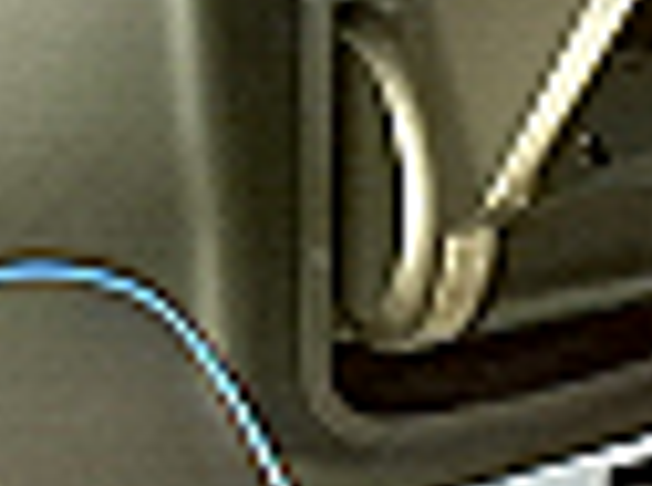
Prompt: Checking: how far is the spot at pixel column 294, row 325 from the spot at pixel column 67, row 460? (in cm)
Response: 9.3 cm

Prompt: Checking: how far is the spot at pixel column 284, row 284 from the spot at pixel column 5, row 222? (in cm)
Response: 9.5 cm

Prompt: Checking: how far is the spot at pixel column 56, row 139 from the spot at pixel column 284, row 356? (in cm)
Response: 11.1 cm

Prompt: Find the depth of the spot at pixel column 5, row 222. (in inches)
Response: 12.7 in

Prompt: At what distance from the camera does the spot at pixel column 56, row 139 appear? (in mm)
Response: 323 mm

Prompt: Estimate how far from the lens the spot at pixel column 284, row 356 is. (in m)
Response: 0.352 m

